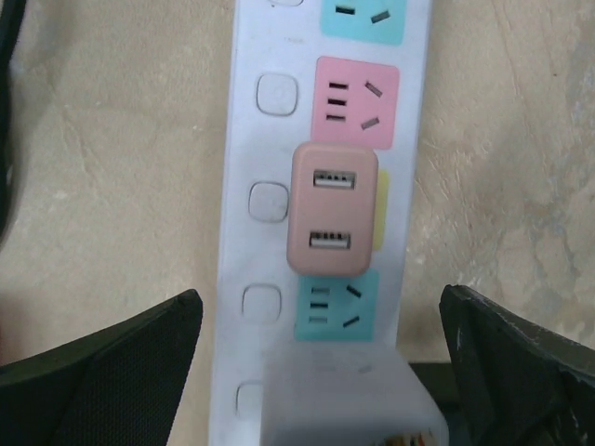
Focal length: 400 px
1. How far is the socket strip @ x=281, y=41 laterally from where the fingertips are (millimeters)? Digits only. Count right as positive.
-18
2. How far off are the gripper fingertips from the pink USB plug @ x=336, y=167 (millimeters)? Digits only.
52
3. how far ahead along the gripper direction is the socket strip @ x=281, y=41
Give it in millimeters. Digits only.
73
